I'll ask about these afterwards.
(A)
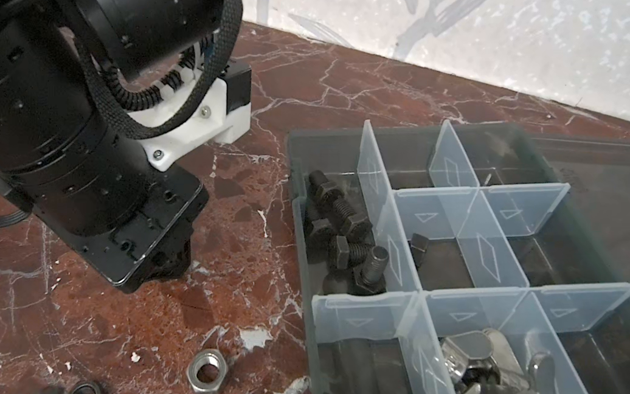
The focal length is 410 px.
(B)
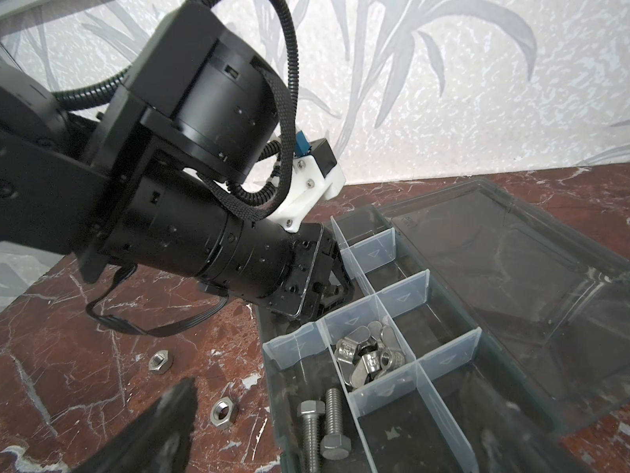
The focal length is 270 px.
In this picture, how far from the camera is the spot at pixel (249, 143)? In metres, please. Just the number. 0.146
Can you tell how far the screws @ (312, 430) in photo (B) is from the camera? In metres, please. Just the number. 0.236
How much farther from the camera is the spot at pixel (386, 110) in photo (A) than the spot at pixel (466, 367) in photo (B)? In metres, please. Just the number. 0.195
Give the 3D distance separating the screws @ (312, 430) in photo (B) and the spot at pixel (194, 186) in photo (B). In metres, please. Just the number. 0.214
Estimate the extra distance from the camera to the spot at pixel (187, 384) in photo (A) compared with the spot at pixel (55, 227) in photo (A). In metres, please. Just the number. 0.064
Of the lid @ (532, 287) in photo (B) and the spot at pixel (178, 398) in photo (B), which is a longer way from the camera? lid @ (532, 287) in photo (B)
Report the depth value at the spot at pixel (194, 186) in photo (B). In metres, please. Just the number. 0.155
